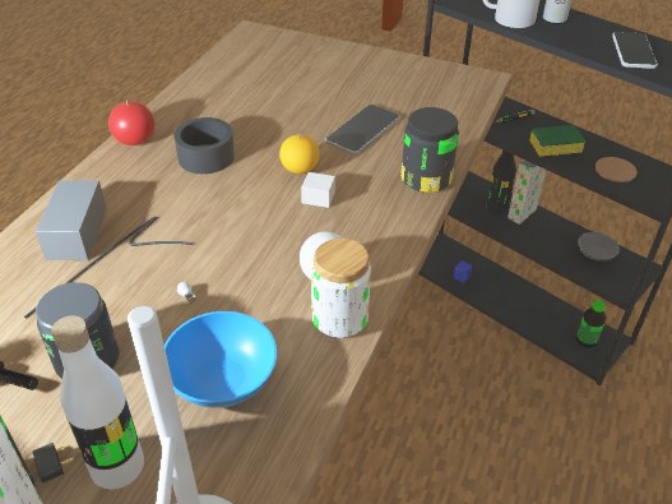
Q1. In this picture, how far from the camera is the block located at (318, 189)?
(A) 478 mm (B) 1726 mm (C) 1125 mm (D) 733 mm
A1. (C) 1125 mm

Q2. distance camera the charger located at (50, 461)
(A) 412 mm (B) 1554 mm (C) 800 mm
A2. (C) 800 mm

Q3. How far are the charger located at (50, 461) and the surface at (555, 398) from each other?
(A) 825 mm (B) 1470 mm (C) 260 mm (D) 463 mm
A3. (B) 1470 mm

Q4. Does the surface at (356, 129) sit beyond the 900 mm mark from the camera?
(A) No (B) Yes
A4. (B) Yes

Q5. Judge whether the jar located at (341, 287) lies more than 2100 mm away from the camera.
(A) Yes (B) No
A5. (B) No

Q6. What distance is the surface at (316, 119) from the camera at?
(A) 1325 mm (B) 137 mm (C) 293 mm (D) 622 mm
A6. (A) 1325 mm

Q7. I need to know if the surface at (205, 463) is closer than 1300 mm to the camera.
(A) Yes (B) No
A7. (A) Yes

